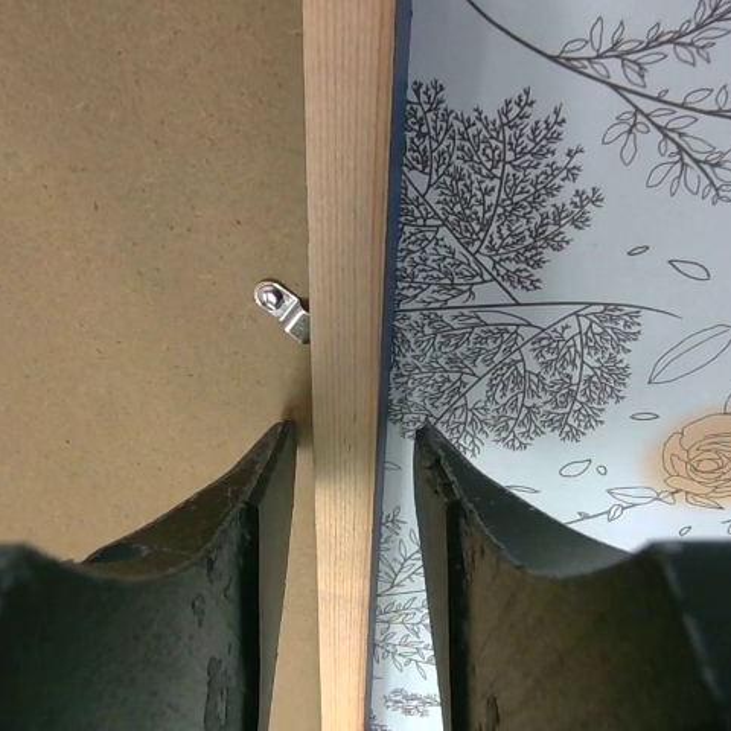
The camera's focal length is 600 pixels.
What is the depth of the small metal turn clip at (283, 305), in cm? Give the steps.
Real size ≈ 1.6 cm
Opposite edges: (260, 284), (308, 329)
Size in pixels = √((308 − 260)² + (329 − 284)²) = 66 px
Depth = focal length × real size / size in pixels = 600 × 1.6 / 66 = 14.5 cm
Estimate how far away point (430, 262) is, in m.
0.132
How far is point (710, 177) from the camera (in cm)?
11.2
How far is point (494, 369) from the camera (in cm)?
14.2
